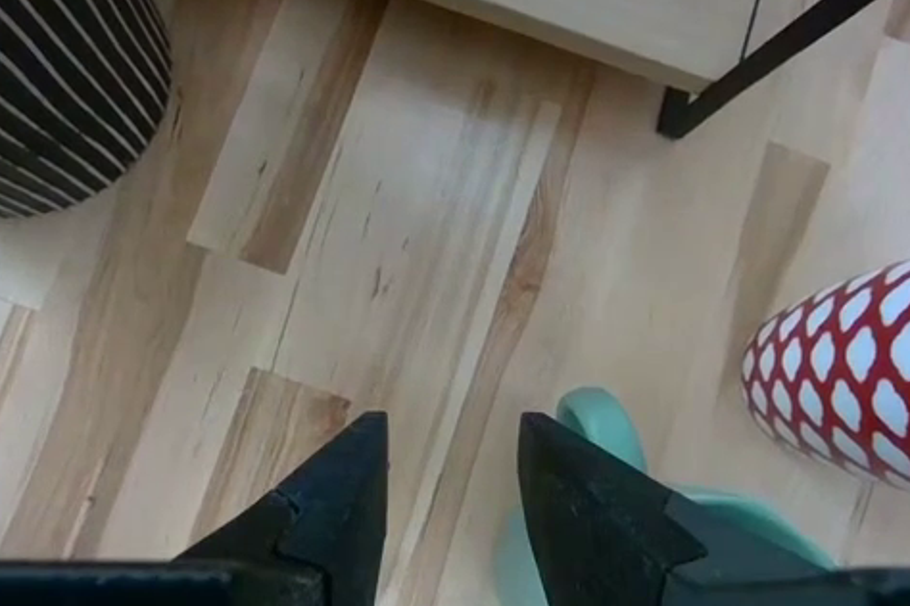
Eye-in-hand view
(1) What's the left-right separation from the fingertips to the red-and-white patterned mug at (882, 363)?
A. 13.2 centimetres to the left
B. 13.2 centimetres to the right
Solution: B. 13.2 centimetres to the right
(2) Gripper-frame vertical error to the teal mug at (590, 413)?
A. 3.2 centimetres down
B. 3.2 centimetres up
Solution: A. 3.2 centimetres down
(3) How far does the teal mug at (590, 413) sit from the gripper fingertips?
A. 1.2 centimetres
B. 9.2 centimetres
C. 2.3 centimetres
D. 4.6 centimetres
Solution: B. 9.2 centimetres
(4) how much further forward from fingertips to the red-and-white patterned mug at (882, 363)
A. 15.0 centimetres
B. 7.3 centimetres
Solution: B. 7.3 centimetres
